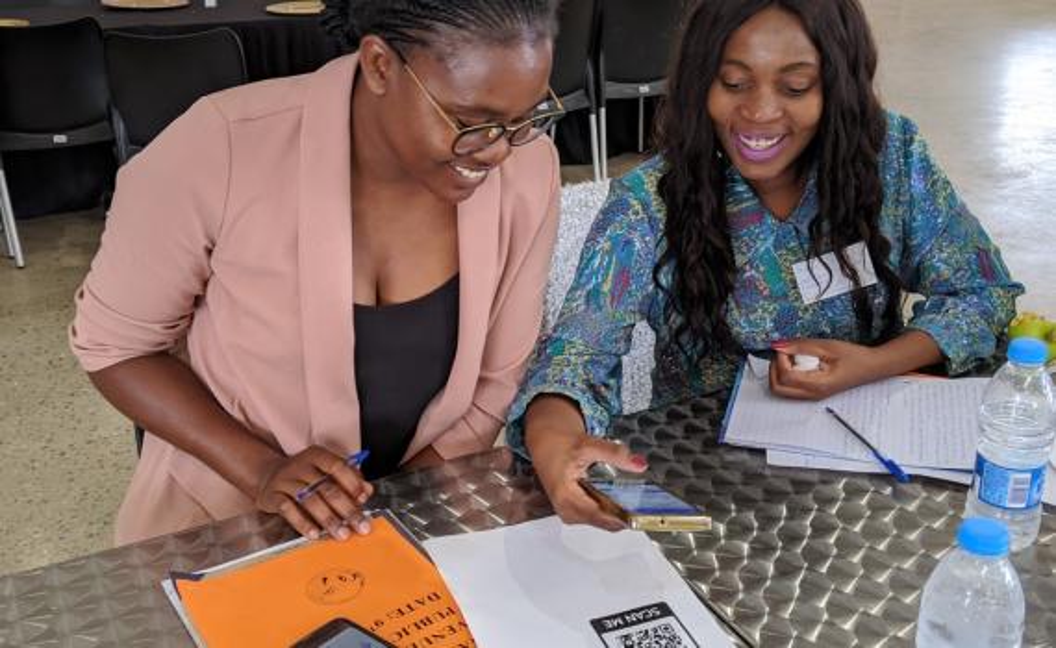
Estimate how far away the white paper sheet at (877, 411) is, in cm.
140.1
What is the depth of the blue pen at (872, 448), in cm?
130.2
